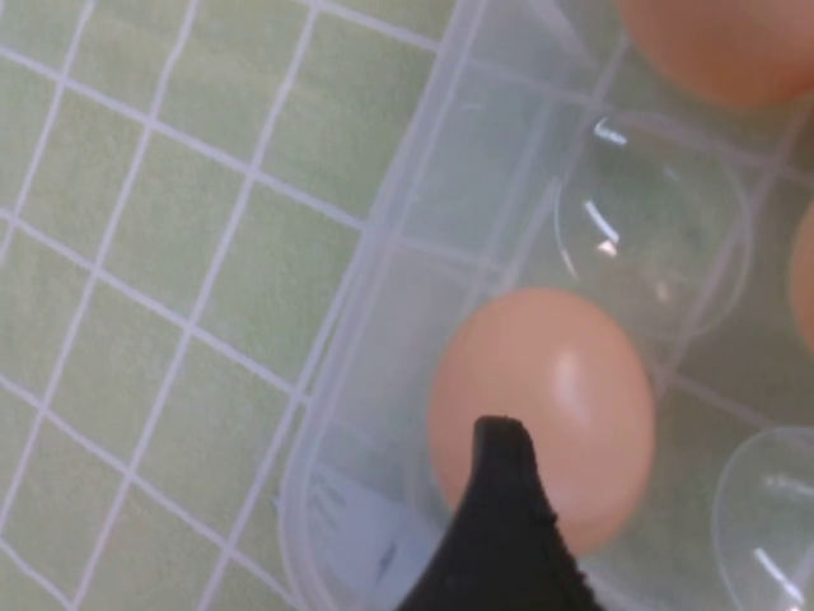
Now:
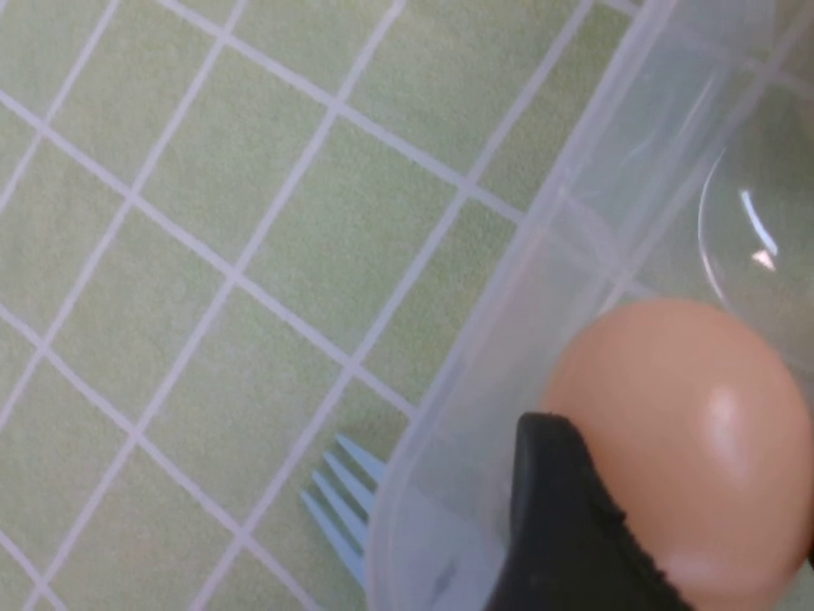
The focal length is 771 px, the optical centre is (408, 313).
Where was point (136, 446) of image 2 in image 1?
[131, 483]
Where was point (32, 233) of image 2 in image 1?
[19, 312]
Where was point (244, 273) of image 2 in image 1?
[198, 324]
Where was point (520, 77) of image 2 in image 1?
[397, 131]
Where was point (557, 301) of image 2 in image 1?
[454, 317]
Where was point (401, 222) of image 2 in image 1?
[318, 266]
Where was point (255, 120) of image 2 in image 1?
[187, 192]
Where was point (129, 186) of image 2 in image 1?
[92, 262]
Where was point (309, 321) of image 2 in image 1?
[256, 360]
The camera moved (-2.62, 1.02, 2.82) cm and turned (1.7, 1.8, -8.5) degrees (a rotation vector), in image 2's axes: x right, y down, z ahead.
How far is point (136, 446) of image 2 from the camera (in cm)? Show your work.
In image 1: (131, 483)
Lens distortion: small
With the camera's turn undone = (131, 483) rotated by (-1.7, -1.8, 8.5) degrees = (77, 464)
Shift in x = 77 − 136 = -59 px
Pixels from centre = 77 − 408 = -331 px
Depth = (focal length × move right − pixels from centre × move ahead) / shift = (771 × (-2.62) − (-331) × 2.82) / (-59) = (-2020.02 − (-933.42)) / (-59) = -1086.6 / (-59) = 18.4 cm
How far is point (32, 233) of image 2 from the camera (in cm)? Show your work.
In image 1: (19, 312)
Lens distortion: small
With the camera's turn undone = (19, 312) rotated by (-1.7, -1.8, 8.5) degrees = (-9, 275)
Shift in y = 275 − 233 = 42 px
Pixels from centre = 275 − 313 = -38 px
Depth = (focal length × move down − pixels from centre × move ahead) / shift = (771 × 1.02 − (-38) × 2.82) / 42 = (786.42 − (-107.16)) / 42 = 893.58 / 42 = 21.3 cm
